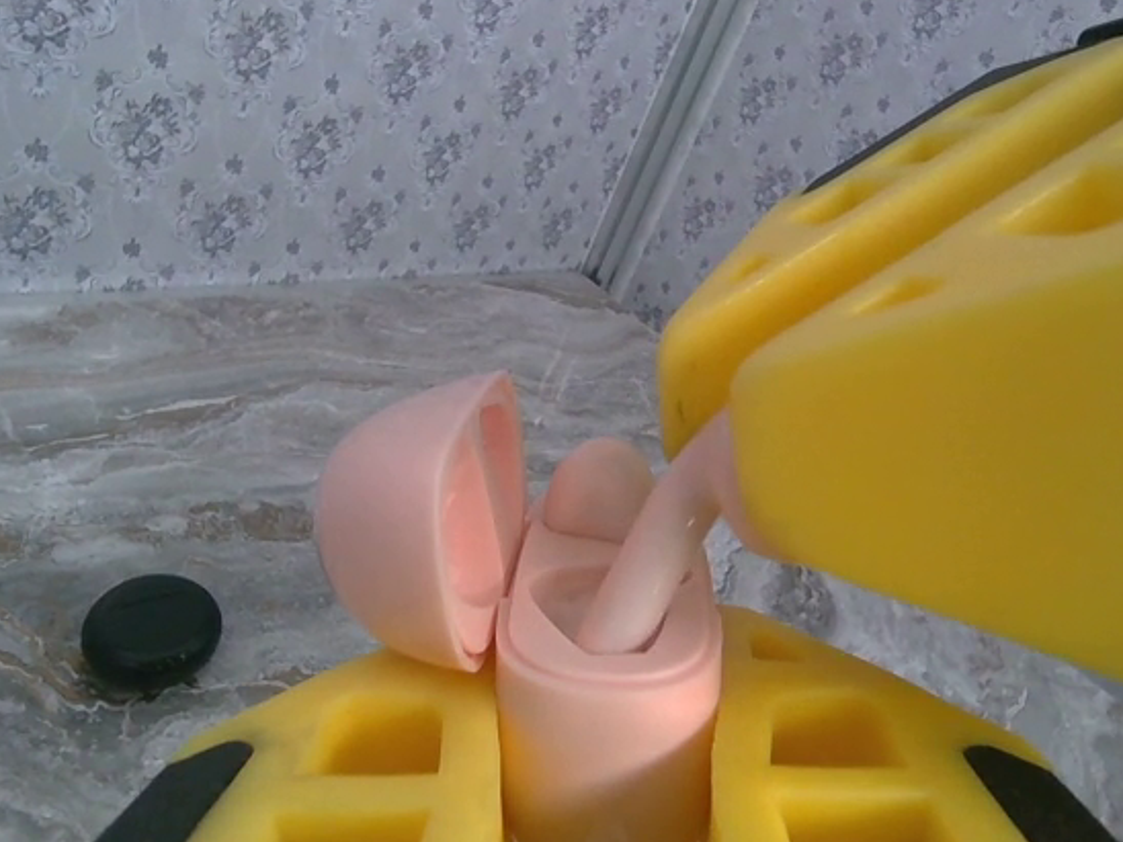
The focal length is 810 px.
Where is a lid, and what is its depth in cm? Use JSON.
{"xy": [421, 517], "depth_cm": 6.4}
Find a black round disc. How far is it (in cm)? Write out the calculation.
Pixel: (152, 629)
Endpoints: (151, 574), (151, 689)
Span in the image = 689 - 574 = 115 px
Actual span ≈ 4.6 cm
Depth = focal length · actual span / span in the image = 810 · 4.6 / 115 = 32.4 cm
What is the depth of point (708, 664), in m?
0.066
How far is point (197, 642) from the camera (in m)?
0.315
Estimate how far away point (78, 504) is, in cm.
36.6
